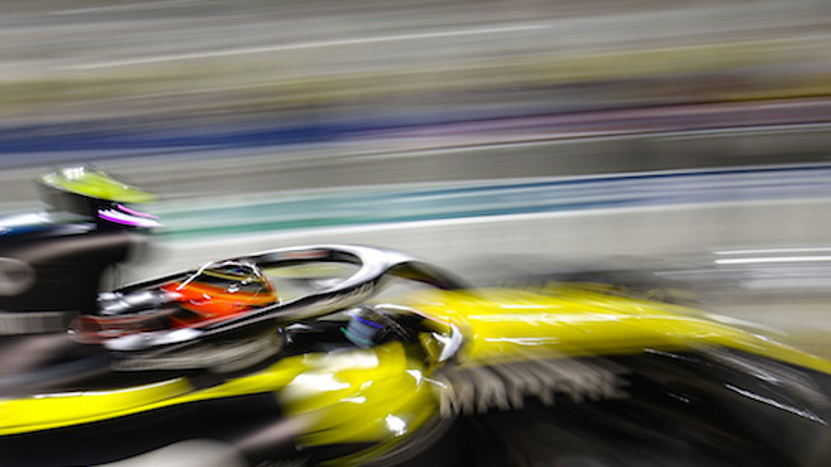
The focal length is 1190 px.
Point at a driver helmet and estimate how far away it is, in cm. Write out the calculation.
Position in the image: (219, 291)
Endpoints: (171, 301), (273, 283)
Apparent size = √((273 - 171)² + (301 - 283)²) = 104 px
Real size ≈ 27.0 cm
Distance from the camera = focal length · real size / apparent size = 1190 · 27.0 / 104 = 308.9 cm
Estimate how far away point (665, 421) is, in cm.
282.5
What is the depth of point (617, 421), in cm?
283.4
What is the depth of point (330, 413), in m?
2.465
